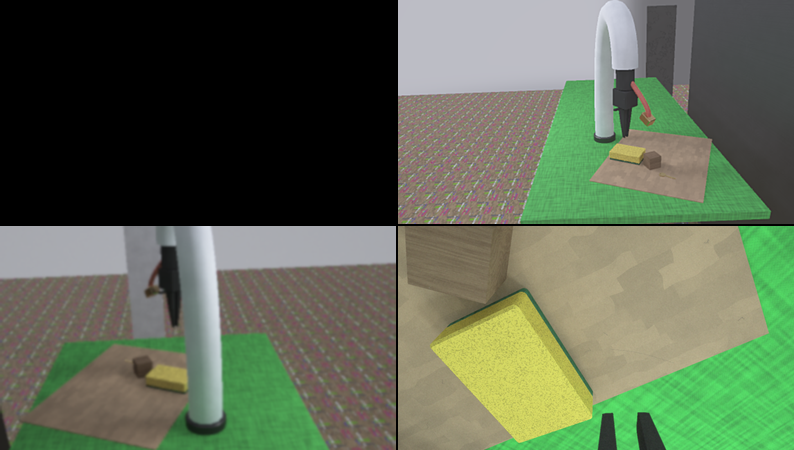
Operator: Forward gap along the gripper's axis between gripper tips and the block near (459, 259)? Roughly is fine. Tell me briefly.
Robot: 8 centimetres in the pointing direction.
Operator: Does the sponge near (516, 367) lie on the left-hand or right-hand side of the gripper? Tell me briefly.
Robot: My answer: left.
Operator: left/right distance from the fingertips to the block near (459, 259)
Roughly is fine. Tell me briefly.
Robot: 8 centimetres left.
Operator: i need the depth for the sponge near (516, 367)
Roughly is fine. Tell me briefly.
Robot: Maybe 20 centimetres.
